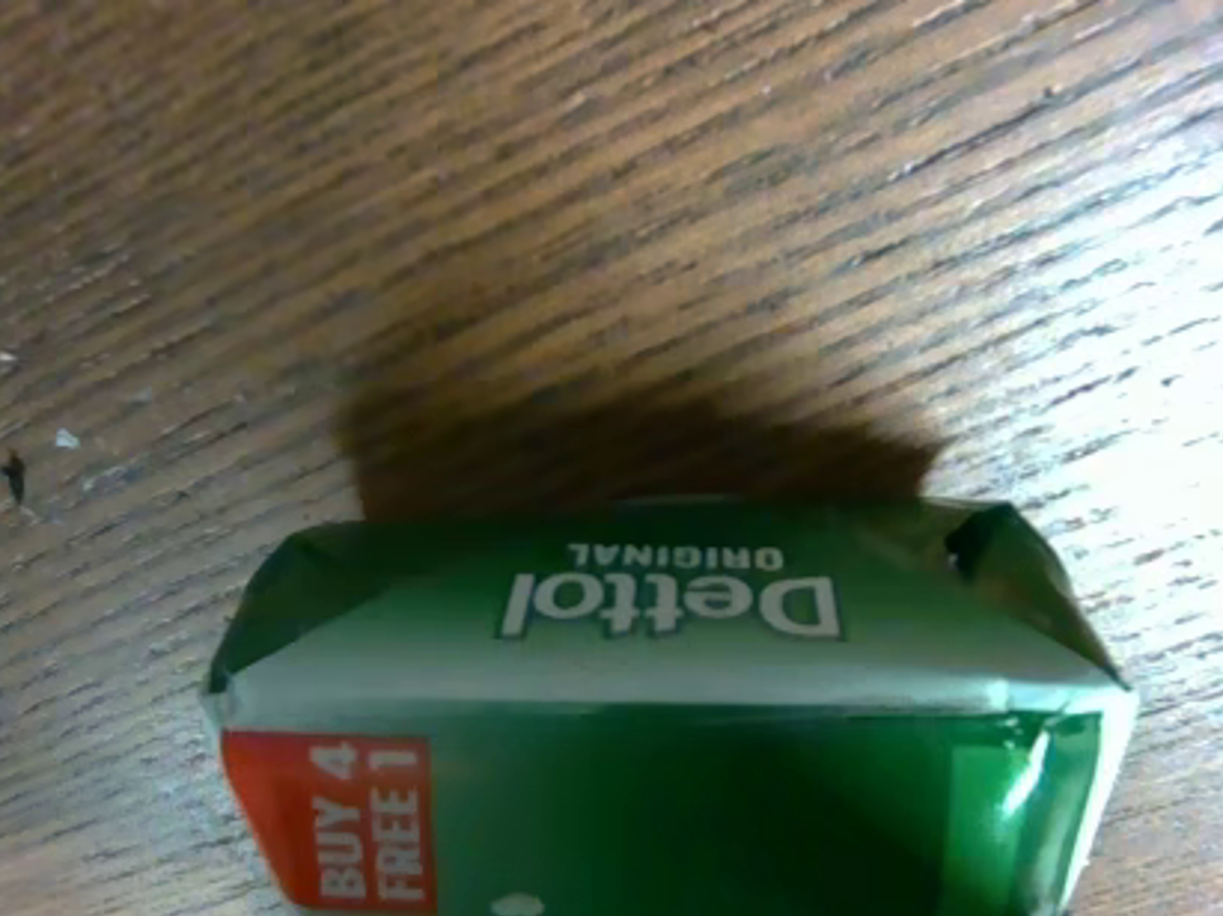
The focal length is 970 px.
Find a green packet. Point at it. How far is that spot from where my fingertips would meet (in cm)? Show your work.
Where the fingertips would meet: at (617, 887), depth ≈ 9.5 cm
Green packet: at (676, 753), depth ≈ 5.3 cm
Ahead = object depth - fingertip depth = 5.3 - 9.5 = -4.2 cm
Right of the fingertips ≈ 0.3 cm
Down from the fingertips ≈ -2.3 cm
Straight-line distance = √(ahead² + right² + down²) = √((-4.2)² + 0.3² + (-2.3)²) = 4.8 cm
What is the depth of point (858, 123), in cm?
6.3
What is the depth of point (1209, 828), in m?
0.098
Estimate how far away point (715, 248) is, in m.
0.067
